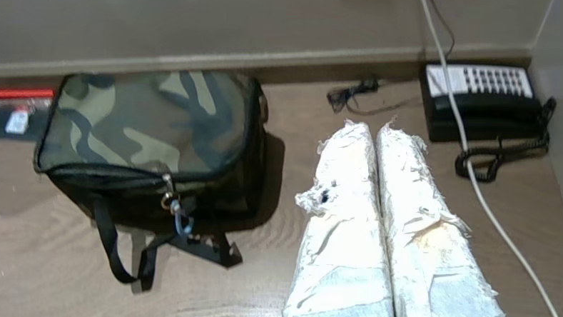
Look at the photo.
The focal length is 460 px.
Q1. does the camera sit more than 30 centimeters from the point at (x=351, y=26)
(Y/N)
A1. Y

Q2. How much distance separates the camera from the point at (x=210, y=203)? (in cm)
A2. 75.2 centimeters

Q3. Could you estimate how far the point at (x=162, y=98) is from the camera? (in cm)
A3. 75.6 centimeters

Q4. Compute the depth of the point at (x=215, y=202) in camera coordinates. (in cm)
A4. 75.0 centimeters

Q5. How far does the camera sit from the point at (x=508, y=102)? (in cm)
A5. 79.0 centimeters

